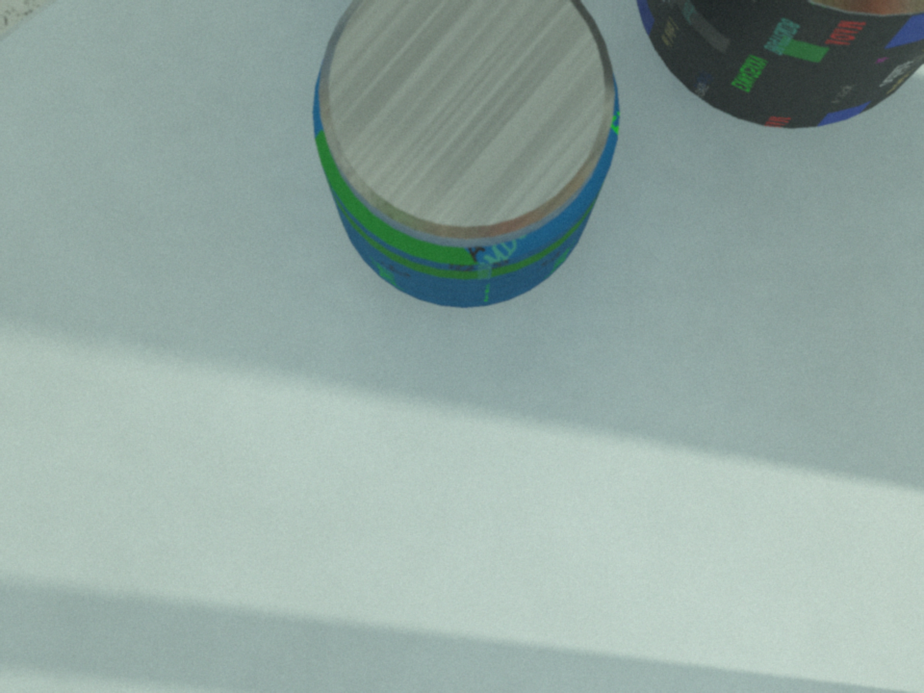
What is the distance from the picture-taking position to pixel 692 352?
47.1 centimetres

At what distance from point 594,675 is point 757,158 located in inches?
4.97

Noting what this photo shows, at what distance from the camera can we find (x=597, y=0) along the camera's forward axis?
47.9 centimetres

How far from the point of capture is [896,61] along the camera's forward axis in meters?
0.413

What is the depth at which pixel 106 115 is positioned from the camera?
476 mm

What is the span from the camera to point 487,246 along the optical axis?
0.392 metres

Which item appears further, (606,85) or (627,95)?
(627,95)

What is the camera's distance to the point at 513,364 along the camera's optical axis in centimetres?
47.0

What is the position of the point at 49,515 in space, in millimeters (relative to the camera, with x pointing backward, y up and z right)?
(-467, -39, -95)

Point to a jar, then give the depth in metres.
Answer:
(465, 140), 0.377 metres

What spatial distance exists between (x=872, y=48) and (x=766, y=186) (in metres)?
0.082

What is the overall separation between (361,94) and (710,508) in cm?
14.5

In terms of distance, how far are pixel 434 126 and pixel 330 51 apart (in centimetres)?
2.4

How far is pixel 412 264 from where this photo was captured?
0.407 m

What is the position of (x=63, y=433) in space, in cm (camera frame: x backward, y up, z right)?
(-46.8, -2.0, -9.2)

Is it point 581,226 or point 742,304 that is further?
point 742,304

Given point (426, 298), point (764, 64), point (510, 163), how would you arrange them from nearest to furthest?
point (510, 163) → point (764, 64) → point (426, 298)

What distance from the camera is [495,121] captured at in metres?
0.377
